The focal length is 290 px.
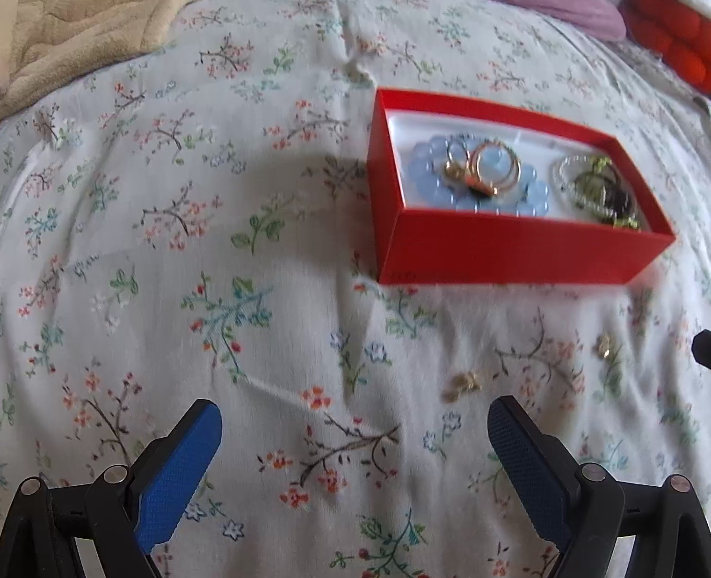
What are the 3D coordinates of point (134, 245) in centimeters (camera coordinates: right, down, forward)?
(-12.9, -2.6, 17.0)

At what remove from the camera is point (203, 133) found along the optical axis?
0.212m

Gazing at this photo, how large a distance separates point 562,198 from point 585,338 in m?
0.081

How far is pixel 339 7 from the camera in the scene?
0.270 meters

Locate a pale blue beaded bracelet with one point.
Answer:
[427, 154]

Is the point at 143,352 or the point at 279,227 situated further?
the point at 279,227

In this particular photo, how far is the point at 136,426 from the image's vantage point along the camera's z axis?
125 millimetres

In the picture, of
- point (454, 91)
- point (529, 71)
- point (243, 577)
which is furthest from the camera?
point (529, 71)

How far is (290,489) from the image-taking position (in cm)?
12.2

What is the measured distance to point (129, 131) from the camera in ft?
0.742

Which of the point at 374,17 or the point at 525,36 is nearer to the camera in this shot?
the point at 374,17

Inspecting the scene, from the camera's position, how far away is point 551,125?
17.8 centimetres

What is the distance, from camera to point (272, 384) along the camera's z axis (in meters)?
0.139

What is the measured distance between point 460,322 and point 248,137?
17.8cm

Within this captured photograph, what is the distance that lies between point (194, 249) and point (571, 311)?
0.691 ft

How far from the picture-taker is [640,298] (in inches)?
6.91

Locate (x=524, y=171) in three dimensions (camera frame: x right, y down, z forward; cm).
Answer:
(9.2, -6.5, 16.4)

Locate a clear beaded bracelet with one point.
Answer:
(565,176)

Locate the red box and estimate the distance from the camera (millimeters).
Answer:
(511, 251), 147 millimeters

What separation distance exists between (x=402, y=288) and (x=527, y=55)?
341 millimetres
